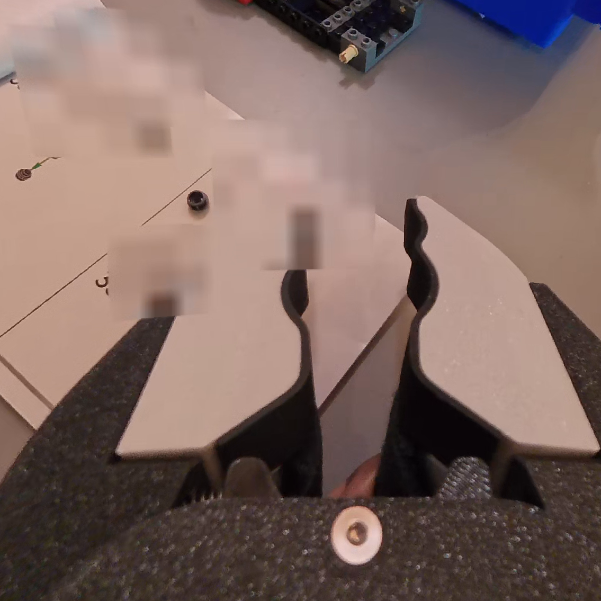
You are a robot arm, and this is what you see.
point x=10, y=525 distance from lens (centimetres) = 6.6
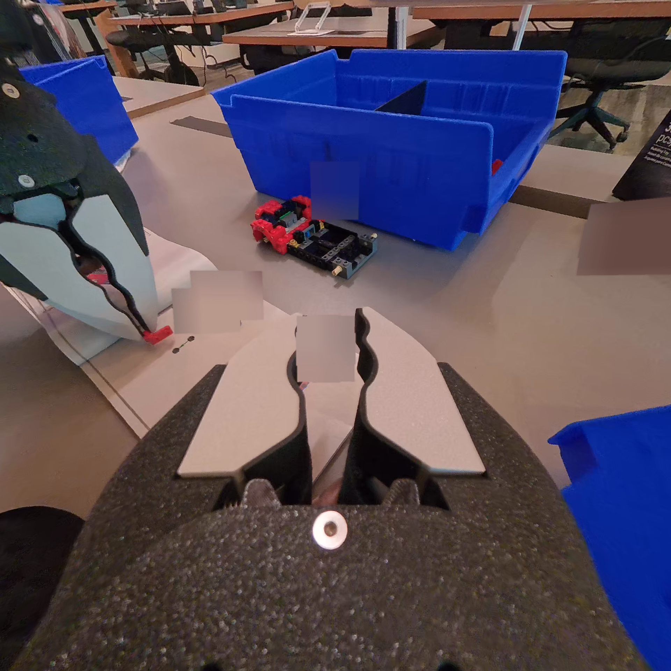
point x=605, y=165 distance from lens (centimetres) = 36.1
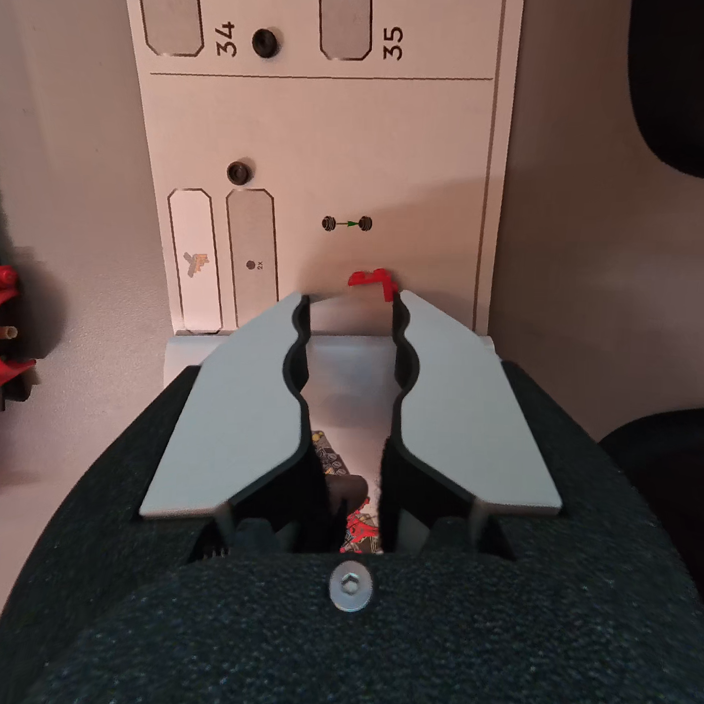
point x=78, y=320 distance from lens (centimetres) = 15.0
